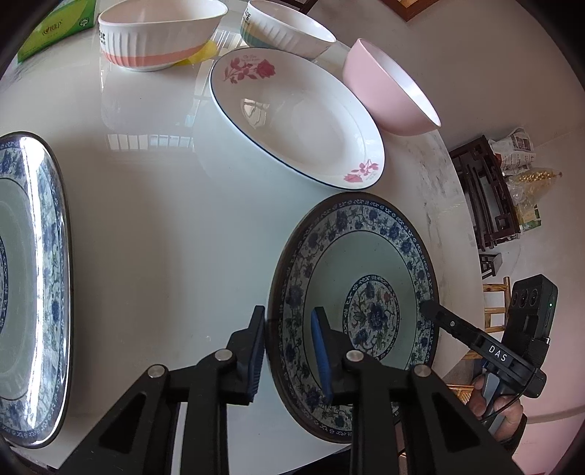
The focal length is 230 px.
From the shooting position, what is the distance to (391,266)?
0.194 meters

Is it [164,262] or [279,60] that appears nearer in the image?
[164,262]

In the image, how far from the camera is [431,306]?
18.7 cm

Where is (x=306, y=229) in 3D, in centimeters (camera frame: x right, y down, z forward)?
(1.1, -1.4, 13.9)

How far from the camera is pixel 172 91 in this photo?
0.128 meters

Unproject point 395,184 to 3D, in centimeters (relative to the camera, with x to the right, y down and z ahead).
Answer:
(13.1, -8.4, 24.4)

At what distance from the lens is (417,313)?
200mm

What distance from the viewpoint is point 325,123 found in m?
0.204

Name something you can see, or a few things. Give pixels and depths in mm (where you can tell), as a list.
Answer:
- pink bowl (384,95): 174 mm
- green box (55,26)
- larger blue floral plate (37,274)
- white rose plate (300,124): 185 mm
- round blue-and-white floral plate (365,255): 178 mm

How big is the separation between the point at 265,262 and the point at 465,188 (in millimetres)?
2242

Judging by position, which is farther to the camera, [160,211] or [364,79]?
[364,79]

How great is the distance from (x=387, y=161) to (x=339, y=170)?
0.376 ft

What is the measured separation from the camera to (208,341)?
110 mm

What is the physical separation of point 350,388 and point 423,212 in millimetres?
285

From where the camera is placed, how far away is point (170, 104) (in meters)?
0.126

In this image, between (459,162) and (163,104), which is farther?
(459,162)

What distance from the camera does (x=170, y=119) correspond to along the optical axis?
0.124 meters

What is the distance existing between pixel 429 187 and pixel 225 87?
0.339 meters
